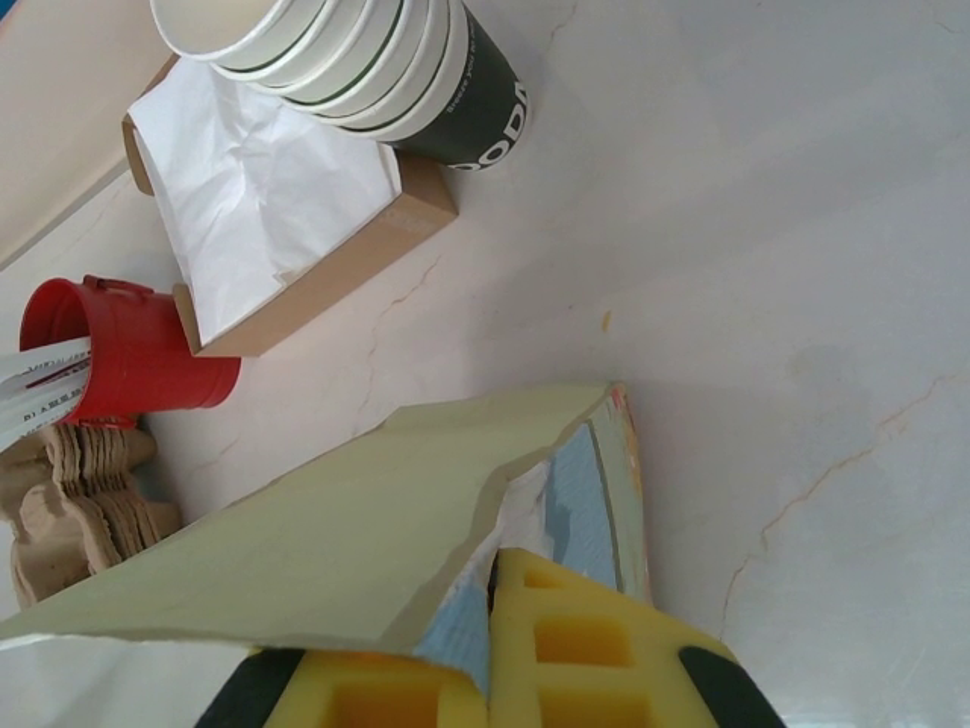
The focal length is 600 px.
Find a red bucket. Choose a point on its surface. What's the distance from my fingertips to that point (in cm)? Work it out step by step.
Where the fingertips would meet: at (490, 577), depth: about 9.4 cm
Red bucket: at (146, 370), depth: about 40.8 cm
Ahead = object depth - fingertip depth = 40.8 - 9.4 = 31.4 cm
Right of the fingertips: about -23.3 cm
Down from the fingertips: about -2.9 cm
Straight-line distance = sqrt(ahead^2 + right^2 + down^2) = sqrt(31.4^2 + (-23.3)^2 + (-2.9)^2) = 39.2 cm
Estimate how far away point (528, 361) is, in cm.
35.3
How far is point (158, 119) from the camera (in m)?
0.443
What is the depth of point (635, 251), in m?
0.323
